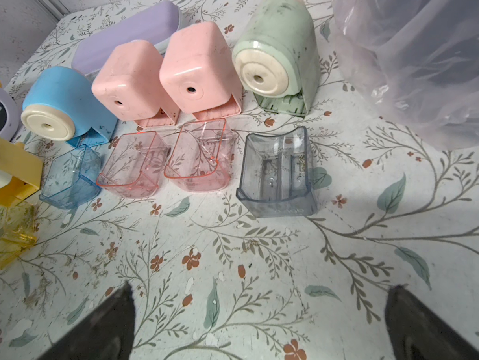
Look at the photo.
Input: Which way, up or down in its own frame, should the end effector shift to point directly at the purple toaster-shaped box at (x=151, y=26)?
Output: up
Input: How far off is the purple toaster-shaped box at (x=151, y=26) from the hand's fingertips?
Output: 38 cm
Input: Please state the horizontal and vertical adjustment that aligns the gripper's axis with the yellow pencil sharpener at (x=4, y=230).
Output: left 32 cm / down 14 cm
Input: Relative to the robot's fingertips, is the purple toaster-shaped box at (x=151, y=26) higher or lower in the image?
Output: higher
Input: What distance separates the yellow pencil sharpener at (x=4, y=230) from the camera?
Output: 33 cm
